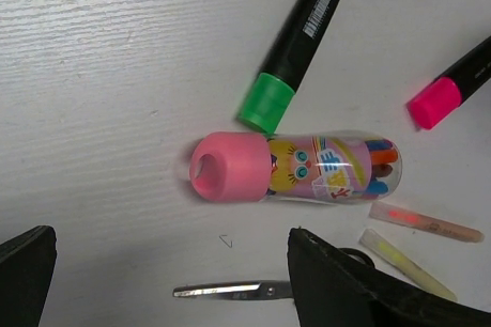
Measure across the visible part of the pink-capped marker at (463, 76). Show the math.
Real size: about 2.6 cm
Edges: (453, 64), (475, 90)
Apparent size = sqrt((475 - 453)^2 + (90 - 64)^2) = 34 px
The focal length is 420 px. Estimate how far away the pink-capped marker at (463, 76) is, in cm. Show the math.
Depth = focal length * real size / apparent size = 420 * 2.6 / 34 = 32.1 cm
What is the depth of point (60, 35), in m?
0.231
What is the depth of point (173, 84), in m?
0.255
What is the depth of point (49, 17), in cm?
22.7
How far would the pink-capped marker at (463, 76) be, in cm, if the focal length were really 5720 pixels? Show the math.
Depth = focal length * real size / apparent size = 5720 * 2.6 / 34 = 437.4 cm
